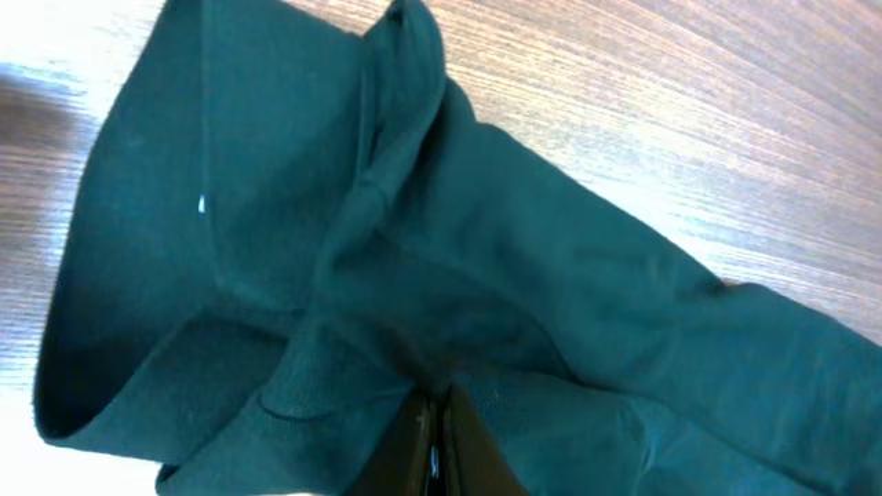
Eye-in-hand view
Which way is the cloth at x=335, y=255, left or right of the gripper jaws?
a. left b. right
a.

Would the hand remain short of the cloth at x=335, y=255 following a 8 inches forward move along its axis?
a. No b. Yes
a.

